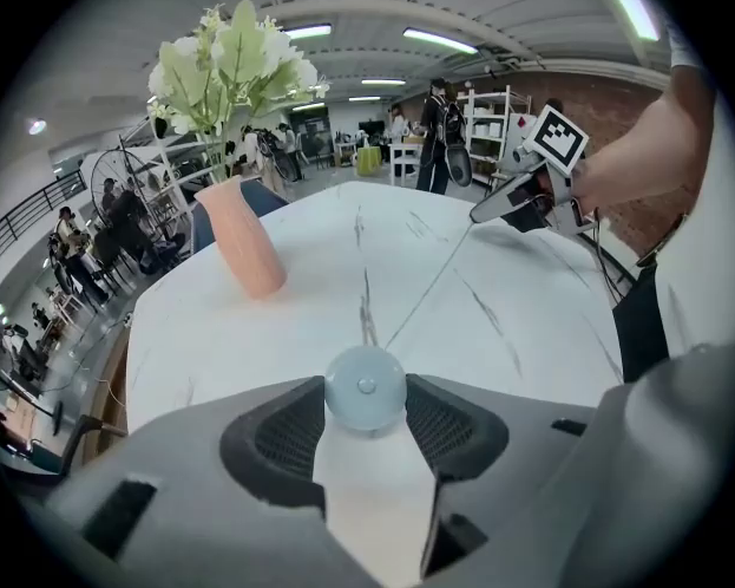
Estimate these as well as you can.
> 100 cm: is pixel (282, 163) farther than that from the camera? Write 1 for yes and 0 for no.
1
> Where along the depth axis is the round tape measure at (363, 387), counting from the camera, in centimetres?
The round tape measure at (363, 387) sits about 9.2 cm away.
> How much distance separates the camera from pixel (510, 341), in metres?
About 0.139 m from the camera.
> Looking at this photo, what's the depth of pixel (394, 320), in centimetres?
Depth: 16.7 cm.
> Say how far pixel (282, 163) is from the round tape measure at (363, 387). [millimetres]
Roughly 3052 mm.
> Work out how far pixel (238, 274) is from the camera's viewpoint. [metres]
About 0.167 m from the camera.
